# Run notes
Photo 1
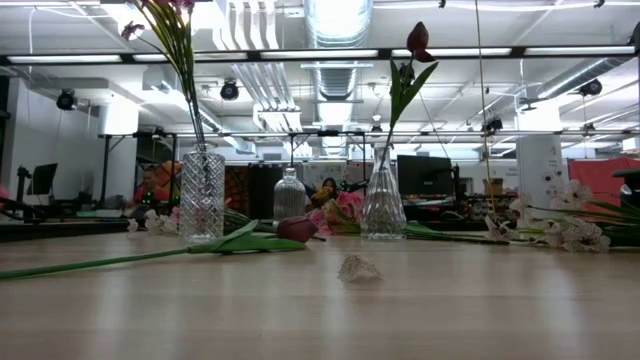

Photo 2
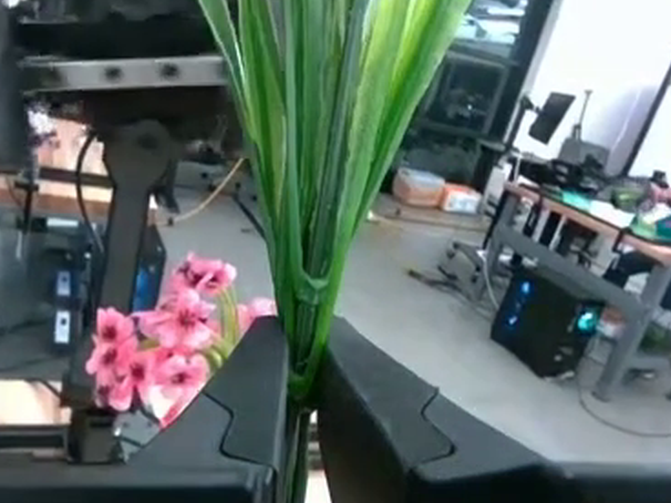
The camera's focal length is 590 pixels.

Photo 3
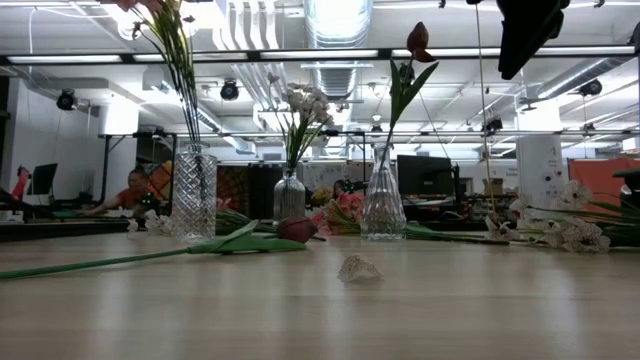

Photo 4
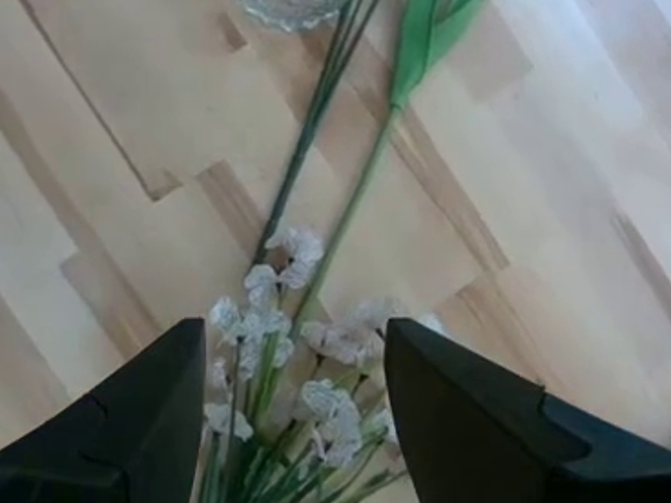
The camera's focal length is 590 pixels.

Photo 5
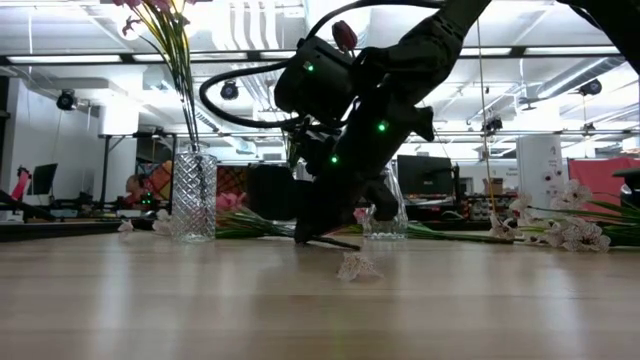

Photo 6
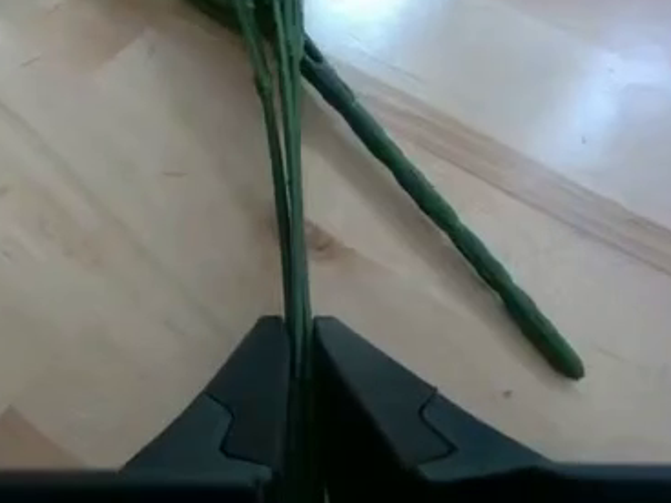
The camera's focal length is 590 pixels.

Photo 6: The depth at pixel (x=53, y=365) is 10 centimeters.
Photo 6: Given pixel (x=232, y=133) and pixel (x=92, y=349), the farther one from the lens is pixel (x=232, y=133).
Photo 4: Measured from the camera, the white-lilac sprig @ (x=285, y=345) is 30 centimeters away.
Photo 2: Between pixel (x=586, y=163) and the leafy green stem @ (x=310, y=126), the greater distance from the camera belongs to pixel (x=586, y=163).
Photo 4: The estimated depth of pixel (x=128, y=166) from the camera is 29 centimeters.
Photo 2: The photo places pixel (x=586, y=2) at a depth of 517 centimeters.
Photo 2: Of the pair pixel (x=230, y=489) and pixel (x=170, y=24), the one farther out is pixel (x=170, y=24).
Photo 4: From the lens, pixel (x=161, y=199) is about 30 centimeters away.
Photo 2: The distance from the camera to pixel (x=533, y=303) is 351 centimeters.
